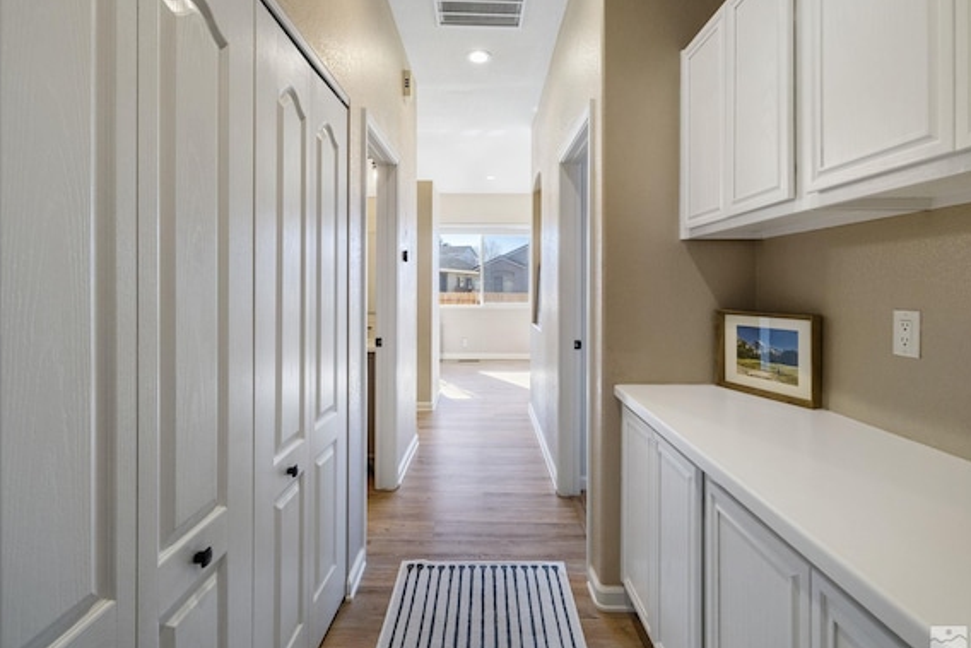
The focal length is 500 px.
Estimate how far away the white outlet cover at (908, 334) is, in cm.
130.6
